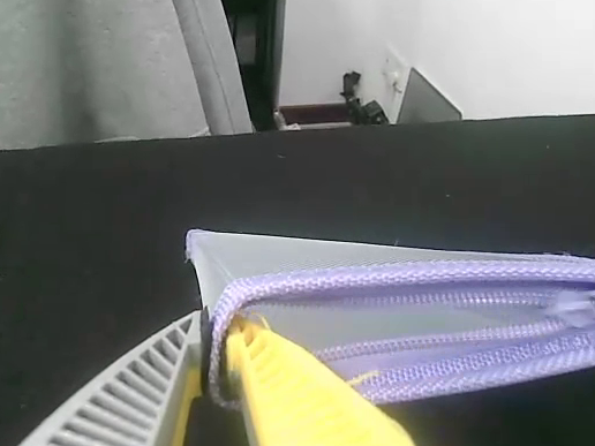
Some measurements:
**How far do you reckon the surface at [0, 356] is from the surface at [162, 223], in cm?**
I'd say 13.1 cm.

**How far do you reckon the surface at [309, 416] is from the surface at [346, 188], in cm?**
I'd say 31.9 cm.

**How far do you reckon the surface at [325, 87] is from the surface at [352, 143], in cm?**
I'd say 129.5 cm.

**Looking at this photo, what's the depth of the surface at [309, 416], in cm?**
It's 9.1 cm away.

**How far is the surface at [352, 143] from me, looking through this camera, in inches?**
I'd estimate 17.5 in.

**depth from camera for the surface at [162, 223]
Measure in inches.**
That's 14.0 in.

